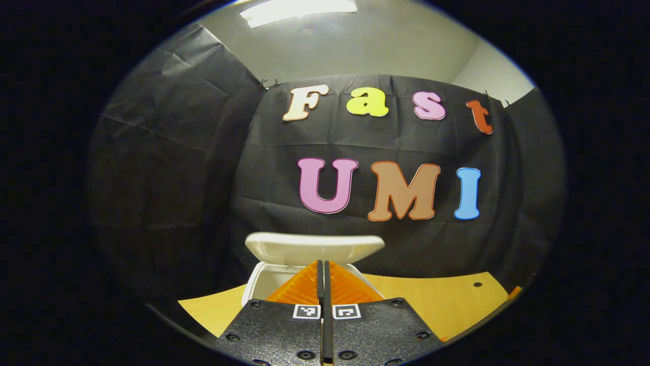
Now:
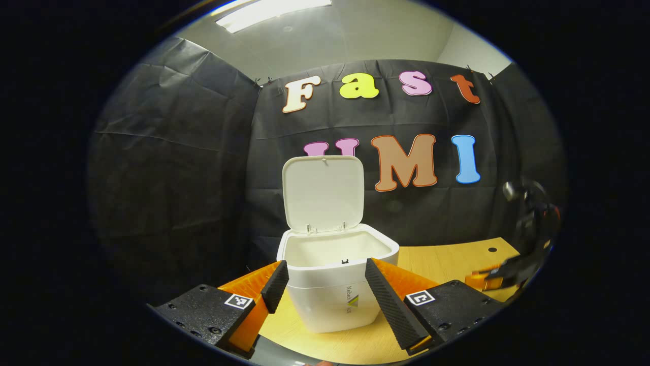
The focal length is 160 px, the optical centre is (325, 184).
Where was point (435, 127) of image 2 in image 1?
[442, 157]
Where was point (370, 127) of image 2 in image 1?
[373, 149]
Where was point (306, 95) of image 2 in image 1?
[311, 105]
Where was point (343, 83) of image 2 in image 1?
[352, 96]
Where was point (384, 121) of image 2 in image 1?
[389, 144]
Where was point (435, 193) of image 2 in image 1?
[431, 227]
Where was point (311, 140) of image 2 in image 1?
[307, 155]
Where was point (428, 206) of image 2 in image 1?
[421, 239]
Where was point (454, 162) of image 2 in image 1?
[455, 197]
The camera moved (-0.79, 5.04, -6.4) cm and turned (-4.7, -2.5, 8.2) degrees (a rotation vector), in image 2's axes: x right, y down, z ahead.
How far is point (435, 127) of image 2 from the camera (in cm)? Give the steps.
In image 1: (442, 157)
Lens distortion: too large to triangulate
Estimated depth ≈ 60.3 cm
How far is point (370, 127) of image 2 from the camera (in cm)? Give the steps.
In image 1: (373, 149)
Lens distortion: too large to triangulate
Estimated depth ≈ 72.6 cm
